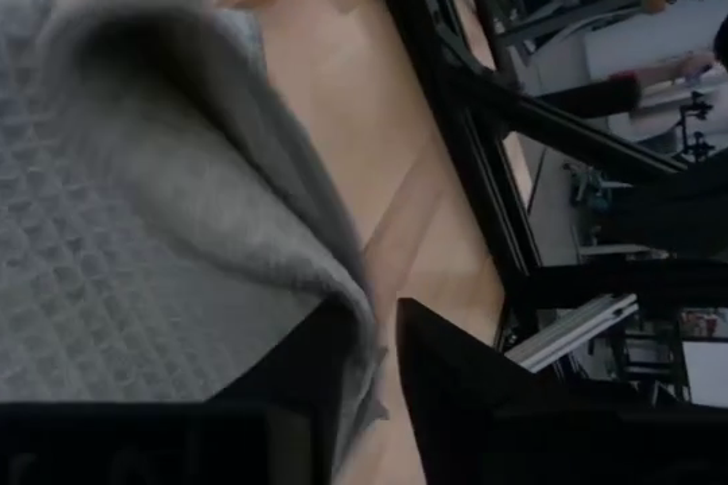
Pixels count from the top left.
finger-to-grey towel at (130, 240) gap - 8 centimeters
